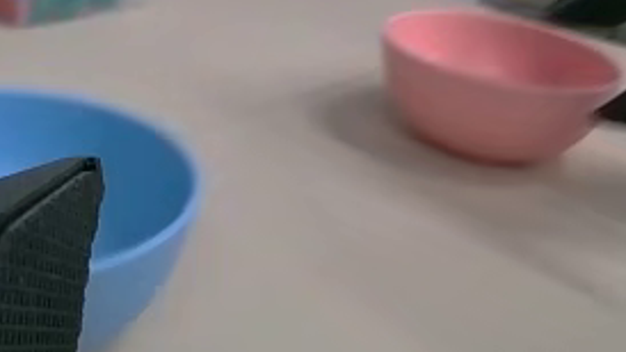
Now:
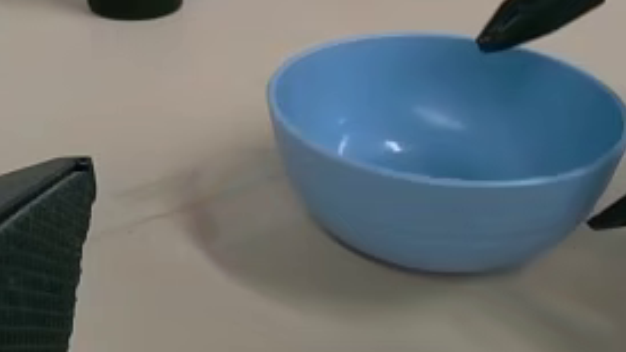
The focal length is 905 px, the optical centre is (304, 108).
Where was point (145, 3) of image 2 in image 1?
out of view
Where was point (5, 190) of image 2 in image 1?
on the gripper
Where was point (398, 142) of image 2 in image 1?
out of view
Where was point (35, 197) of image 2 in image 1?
on the gripper
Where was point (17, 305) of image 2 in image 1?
on the gripper
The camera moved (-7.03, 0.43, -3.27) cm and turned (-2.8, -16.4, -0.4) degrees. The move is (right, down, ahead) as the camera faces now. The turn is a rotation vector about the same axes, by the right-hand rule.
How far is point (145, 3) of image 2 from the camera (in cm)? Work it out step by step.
Same point in image 1: out of view, so can't triangulate
Depth by eye ≈ 58.9 cm
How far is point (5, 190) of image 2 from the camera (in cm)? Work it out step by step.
Same point in image 1: it moves with the camera, so can't triangulate
Depth by eye ≈ 8.4 cm
